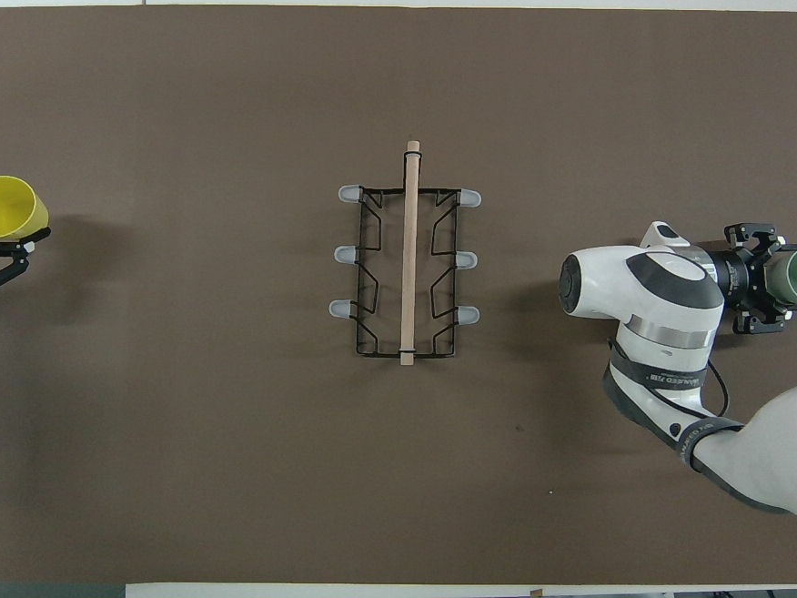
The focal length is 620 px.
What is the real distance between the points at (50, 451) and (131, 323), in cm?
19.3
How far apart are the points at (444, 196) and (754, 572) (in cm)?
63.9
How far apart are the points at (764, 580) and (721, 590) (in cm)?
5.9
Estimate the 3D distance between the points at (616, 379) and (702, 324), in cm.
11.2
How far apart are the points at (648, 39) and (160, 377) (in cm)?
82.9
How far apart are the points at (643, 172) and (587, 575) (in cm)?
54.8
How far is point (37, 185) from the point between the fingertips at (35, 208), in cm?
10.1
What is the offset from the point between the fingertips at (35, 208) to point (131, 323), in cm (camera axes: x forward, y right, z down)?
5.3, 10.0, 15.0
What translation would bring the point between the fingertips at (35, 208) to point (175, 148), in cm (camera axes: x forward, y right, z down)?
8.6, 14.7, -9.3
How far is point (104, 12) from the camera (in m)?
0.897
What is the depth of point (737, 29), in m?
0.890
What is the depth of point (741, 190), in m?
0.876
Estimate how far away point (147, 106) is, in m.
0.882
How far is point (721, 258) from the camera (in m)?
0.758
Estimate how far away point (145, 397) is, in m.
0.837
